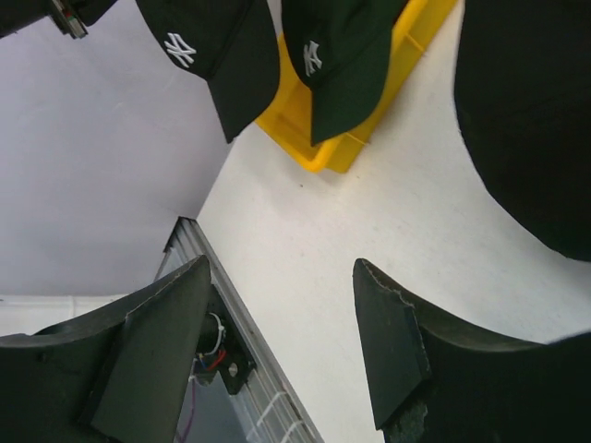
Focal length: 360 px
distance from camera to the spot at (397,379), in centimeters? The spot at (397,379) sits about 9.0 centimeters away.
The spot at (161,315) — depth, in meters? I'd estimate 0.099 meters.
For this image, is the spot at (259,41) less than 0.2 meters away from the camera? Nope
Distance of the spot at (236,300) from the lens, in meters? It's roughly 0.600 meters from the lens.
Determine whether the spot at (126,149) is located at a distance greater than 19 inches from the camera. Yep
